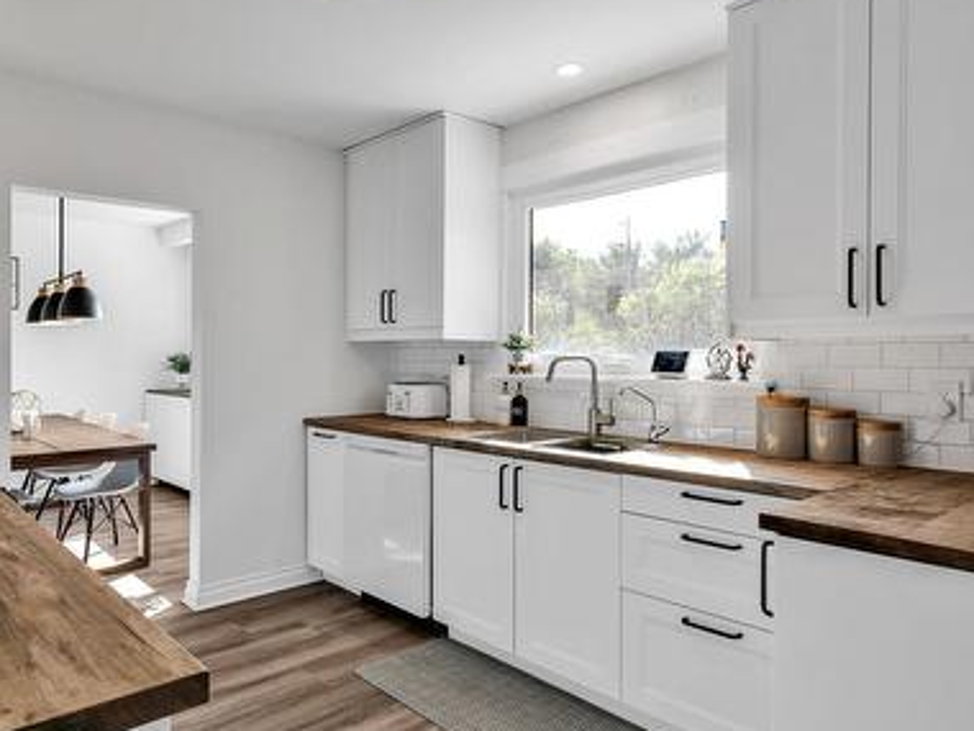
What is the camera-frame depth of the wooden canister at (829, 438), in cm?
220.7
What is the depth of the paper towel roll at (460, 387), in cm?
351.2
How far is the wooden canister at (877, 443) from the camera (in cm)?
213.5
